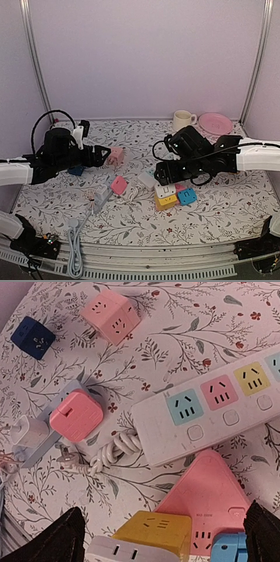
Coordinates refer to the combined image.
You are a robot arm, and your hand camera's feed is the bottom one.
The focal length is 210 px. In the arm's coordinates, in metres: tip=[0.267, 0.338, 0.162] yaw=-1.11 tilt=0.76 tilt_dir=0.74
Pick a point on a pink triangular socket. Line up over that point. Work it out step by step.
Pink triangular socket: at (210, 500)
Where the gripper would land: (192, 495)
Offset right in the picture ≈ 0.017 m
Offset up in the picture ≈ -0.006 m
Picture right, in the arm's axes = (cos(yaw), sin(yaw)) = (cos(-1.11), sin(-1.11)) = (0.445, -0.896)
Picture up, in the arm's axes = (-sin(yaw), cos(yaw)) = (0.896, 0.445)
Move = offset right * picture right + offset up * picture up = 0.017 * (0.445, -0.896) + (-0.006) * (0.896, 0.445) = (0.002, -0.018) m
New position = tip + move = (0.267, 0.338) + (0.002, -0.018) = (0.269, 0.320) m
Length of the move = sqrt(0.002^2 + (-0.018)^2) = 0.018 m
Lined up before moving (within 0.02 m)? 0.018 < 0.02, so yes
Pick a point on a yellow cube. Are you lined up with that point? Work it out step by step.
Yellow cube: at (161, 532)
Where the gripper would land: (192, 495)
Offset right in the picture ≈ -0.023 m
Offset up in the picture ≈ -0.029 m
Picture right, in the arm's axes = (cos(yaw), sin(yaw)) = (cos(-1.11), sin(-1.11)) = (0.445, -0.896)
Picture up, in the arm's axes = (-sin(yaw), cos(yaw)) = (0.896, 0.445)
Move = offset right * picture right + offset up * picture up = -0.023 * (0.445, -0.896) + (-0.029) * (0.896, 0.445) = (-0.036, 0.008) m
New position = tip + move = (0.267, 0.338) + (-0.036, 0.008) = (0.231, 0.346) m
Length of the move = sqrt((-0.036)^2 + 0.008^2) = 0.037 m
Lined up (within 0.02 m)? 0.037 >= 0.02, so no
